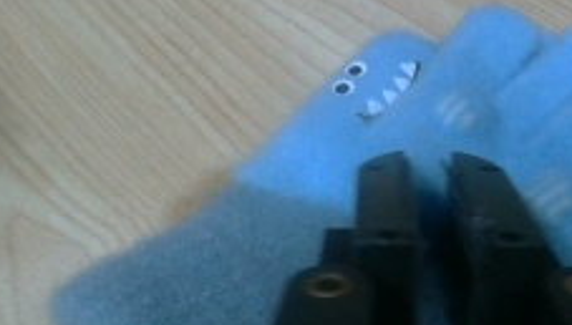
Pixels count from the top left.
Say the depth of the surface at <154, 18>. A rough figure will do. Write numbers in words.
Eighteen centimetres
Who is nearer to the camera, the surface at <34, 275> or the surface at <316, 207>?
The surface at <316, 207>
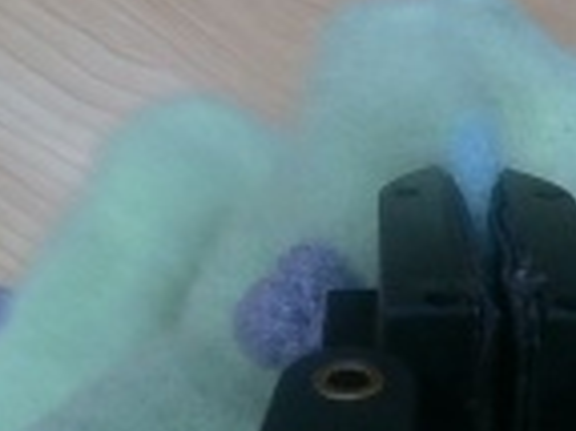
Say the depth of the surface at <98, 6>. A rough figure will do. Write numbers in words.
Twenty-seven centimetres
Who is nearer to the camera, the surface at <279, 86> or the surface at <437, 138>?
The surface at <437, 138>
